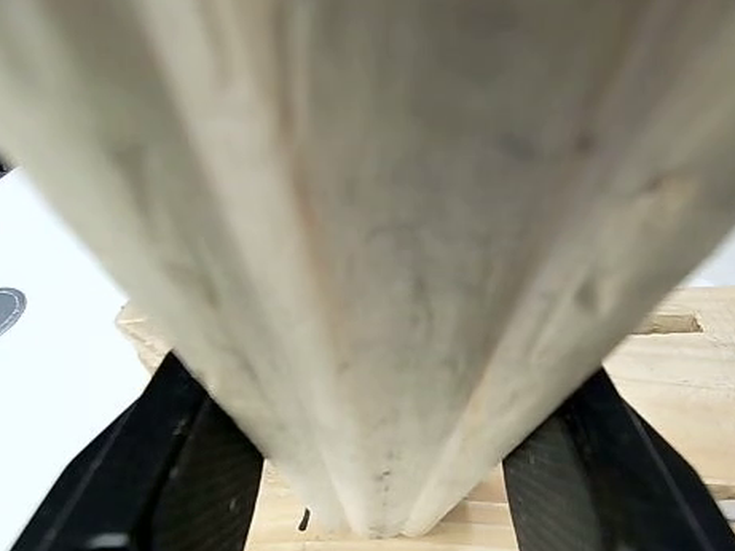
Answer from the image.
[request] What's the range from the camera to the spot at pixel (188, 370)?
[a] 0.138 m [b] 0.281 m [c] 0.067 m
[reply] c
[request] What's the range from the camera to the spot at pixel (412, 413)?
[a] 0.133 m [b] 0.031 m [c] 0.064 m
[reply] c
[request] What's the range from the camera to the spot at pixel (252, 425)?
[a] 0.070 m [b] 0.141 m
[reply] a
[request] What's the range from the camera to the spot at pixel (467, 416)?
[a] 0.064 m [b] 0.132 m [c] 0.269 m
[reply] a
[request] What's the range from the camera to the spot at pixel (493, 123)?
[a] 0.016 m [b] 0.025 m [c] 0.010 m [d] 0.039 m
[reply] d
